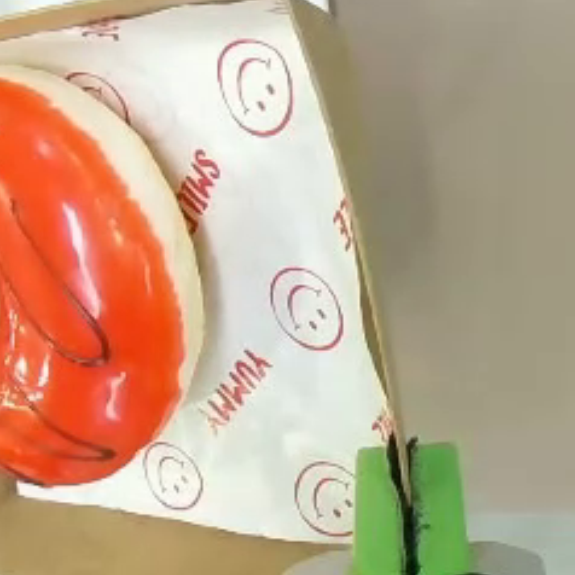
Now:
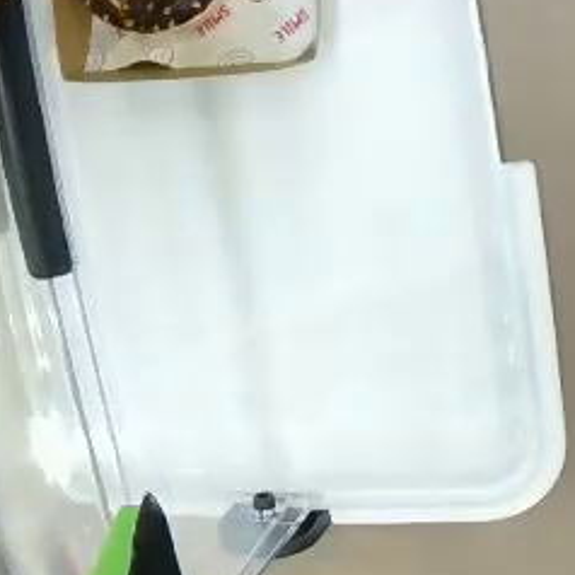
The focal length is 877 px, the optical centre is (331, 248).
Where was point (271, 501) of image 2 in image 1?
hidden
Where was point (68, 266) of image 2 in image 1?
out of view
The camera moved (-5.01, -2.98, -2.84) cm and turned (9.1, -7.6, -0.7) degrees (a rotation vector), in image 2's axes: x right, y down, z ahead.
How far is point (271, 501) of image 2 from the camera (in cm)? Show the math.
Same point in image 1: hidden, so can't triangulate
Depth by eye: about 44.0 cm
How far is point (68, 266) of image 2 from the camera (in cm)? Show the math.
Same point in image 1: out of view, so can't triangulate
Depth by eye: about 26.8 cm
